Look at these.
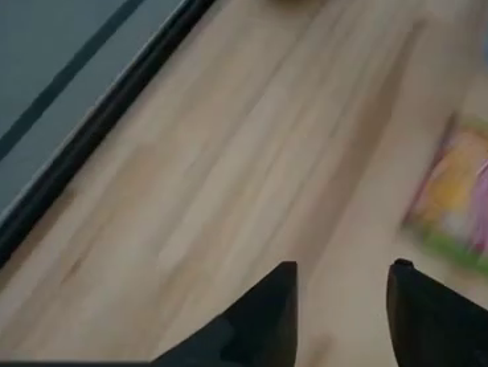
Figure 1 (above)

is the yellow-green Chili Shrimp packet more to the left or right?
Right
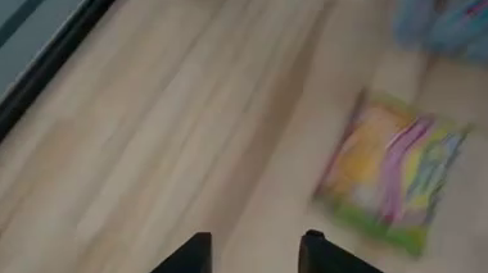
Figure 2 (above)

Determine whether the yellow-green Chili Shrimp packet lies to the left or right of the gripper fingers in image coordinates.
Right
